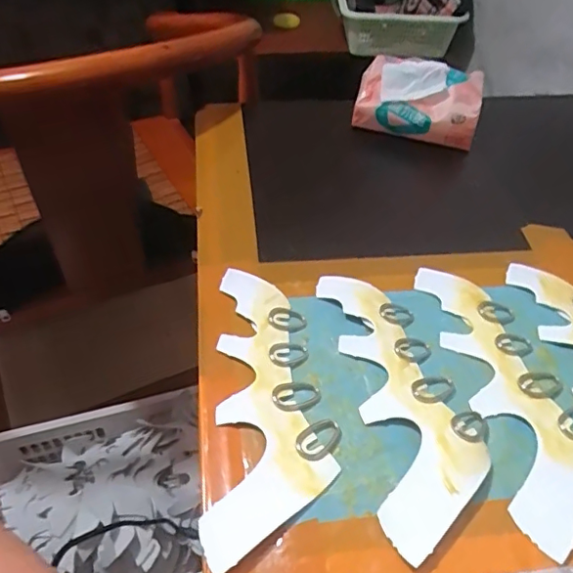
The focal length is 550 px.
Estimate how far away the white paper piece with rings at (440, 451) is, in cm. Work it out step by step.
Edge pixels: (341, 277), (420, 565)
Actual size ~ 20.6 cm
Apparent size = sqrt((420 - 341)**2 + (565 - 277)**2) = 299 px
Depth = focal length * actual size / apparent size = 550 * 20.6 / 299 = 37.9 cm
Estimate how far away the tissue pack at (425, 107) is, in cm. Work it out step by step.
Edge pixels: (359, 87), (480, 113)
Actual size ~ 13.7 cm
Apparent size = sqrt((480 - 359)**2 + (113 - 87)**2) = 124 px
Depth = focal length * actual size / apparent size = 550 * 13.7 / 124 = 60.8 cm
